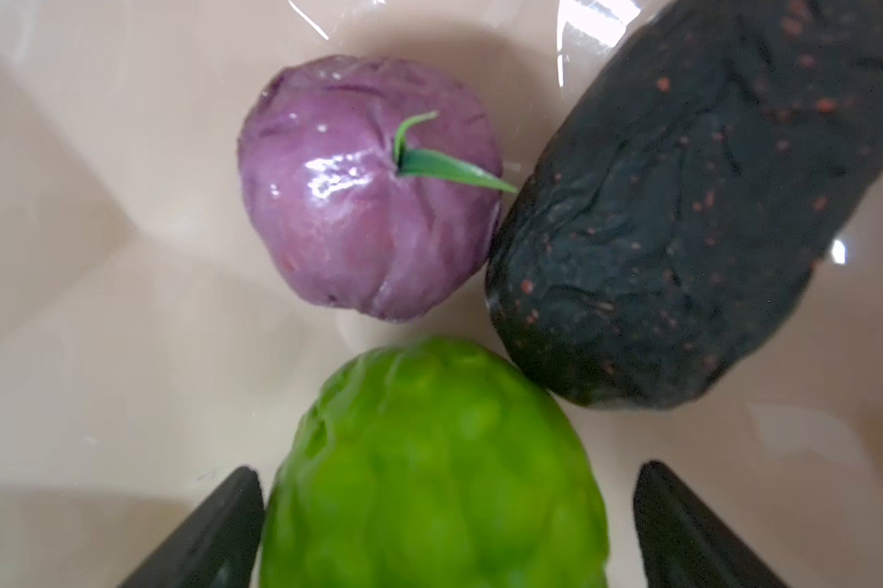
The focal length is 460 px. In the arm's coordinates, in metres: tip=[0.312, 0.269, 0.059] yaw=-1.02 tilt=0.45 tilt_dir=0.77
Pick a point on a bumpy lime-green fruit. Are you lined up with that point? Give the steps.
Bumpy lime-green fruit: at (436, 534)
Where the gripper would land: (440, 490)
Gap right in the image ~ 0.002 m
Gap up in the image ~ 0.009 m, ignoring height (the point only appears below the landing spot because of the viewpoint)
Image right, in the arm's axes = (cos(yaw), sin(yaw)) = (cos(-1.02), sin(-1.02)) = (0.523, -0.852)
Image up, in the arm's axes = (-sin(yaw), cos(yaw)) = (0.852, 0.523)
Move = gap right * image right + gap up * image up = 0.002 * (0.523, -0.852) + 0.009 * (0.852, 0.523) = (0.009, 0.003) m
New position = tip + move = (0.312, 0.269) + (0.009, 0.003) = (0.321, 0.272) m
Distance to move = sqrt(0.009**2 + 0.003**2) = 0.009 m
Lined up (within 0.02 m)? 0.009 < 0.02, so yes
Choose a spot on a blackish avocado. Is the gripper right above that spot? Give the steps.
Blackish avocado: at (713, 160)
Where the gripper would land: (440, 490)
Gap right in the image ~ 0.046 m
Gap up in the image ~ 0.061 m
Image right, in the arm's axes = (cos(yaw), sin(yaw)) = (cos(-1.02), sin(-1.02)) = (0.523, -0.852)
Image up, in the arm's axes = (-sin(yaw), cos(yaw)) = (0.852, 0.523)
Move = gap right * image right + gap up * image up = 0.046 * (0.523, -0.852) + 0.061 * (0.852, 0.523) = (0.076, -0.007) m
New position = tip + move = (0.312, 0.269) + (0.076, -0.007) = (0.388, 0.262) m
Distance to move = sqrt(0.076**2 + (-0.007)**2) = 0.076 m
Lined up (within 0.02 m)? 0.076 >= 0.02, so no
